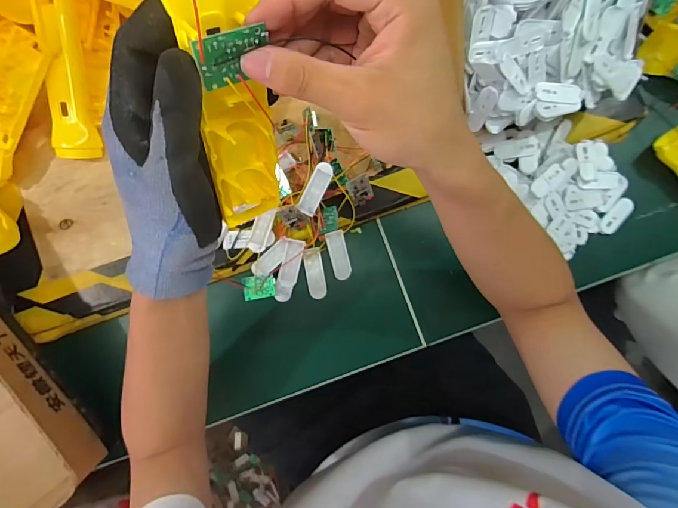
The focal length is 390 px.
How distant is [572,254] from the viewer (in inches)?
17.84

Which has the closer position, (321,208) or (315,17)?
(315,17)

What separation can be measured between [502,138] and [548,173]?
66 millimetres

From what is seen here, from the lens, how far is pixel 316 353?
1.480 ft

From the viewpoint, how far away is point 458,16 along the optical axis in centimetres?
33.4

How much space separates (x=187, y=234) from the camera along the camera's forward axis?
0.22 metres

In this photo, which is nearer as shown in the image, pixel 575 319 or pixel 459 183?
pixel 459 183

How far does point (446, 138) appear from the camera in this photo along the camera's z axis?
0.21m

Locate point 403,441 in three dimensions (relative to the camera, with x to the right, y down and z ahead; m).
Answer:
(0.073, 0.214, 0.444)

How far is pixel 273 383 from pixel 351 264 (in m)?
0.16

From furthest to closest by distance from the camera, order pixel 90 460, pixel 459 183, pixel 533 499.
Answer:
1. pixel 90 460
2. pixel 533 499
3. pixel 459 183

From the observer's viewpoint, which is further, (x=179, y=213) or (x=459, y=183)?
(x=459, y=183)

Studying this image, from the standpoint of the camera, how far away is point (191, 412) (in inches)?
14.37

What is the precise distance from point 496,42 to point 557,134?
0.14m

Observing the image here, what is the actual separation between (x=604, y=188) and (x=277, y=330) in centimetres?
41.4

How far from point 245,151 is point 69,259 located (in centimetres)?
32.8

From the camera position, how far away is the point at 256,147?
25.2 cm

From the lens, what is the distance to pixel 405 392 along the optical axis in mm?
566

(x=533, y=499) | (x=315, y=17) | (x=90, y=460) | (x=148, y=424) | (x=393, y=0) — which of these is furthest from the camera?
(x=90, y=460)

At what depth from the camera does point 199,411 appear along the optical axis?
38.2 cm

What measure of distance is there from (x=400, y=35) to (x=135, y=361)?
29.5 centimetres

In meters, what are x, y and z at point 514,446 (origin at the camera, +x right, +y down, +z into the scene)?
(0.159, 0.174, 0.351)

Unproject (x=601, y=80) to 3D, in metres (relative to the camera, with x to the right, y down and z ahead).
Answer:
(0.259, -0.171, 0.384)
